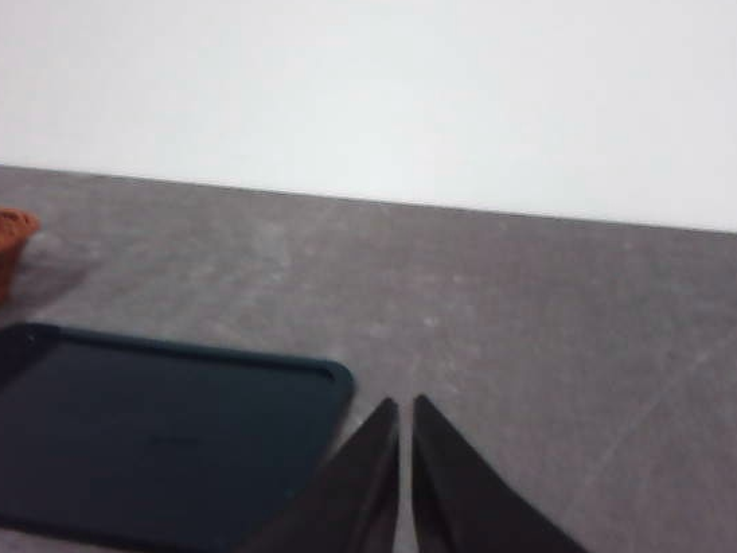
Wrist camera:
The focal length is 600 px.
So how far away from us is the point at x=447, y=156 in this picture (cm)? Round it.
70 cm
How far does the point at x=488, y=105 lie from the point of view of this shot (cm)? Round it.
67 cm
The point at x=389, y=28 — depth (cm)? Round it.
65 cm
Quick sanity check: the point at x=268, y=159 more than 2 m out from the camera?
No
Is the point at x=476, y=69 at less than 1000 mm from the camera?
Yes
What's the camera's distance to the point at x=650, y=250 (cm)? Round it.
63 cm
